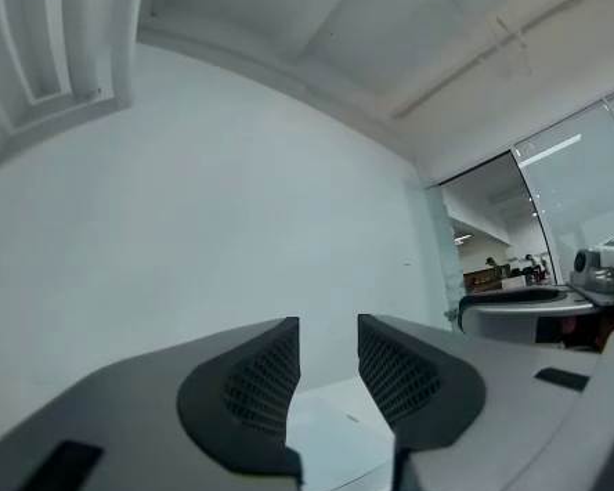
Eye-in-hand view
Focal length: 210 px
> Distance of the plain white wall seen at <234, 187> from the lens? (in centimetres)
Depth: 86.9 cm.
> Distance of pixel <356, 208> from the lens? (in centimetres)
Depth: 125.1 cm.
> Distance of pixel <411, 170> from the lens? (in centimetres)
Depth: 181.2 cm.
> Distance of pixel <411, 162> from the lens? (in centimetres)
Depth: 186.0 cm.
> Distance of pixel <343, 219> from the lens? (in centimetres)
Depth: 117.6 cm.
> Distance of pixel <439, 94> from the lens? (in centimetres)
Depth: 178.0 cm.
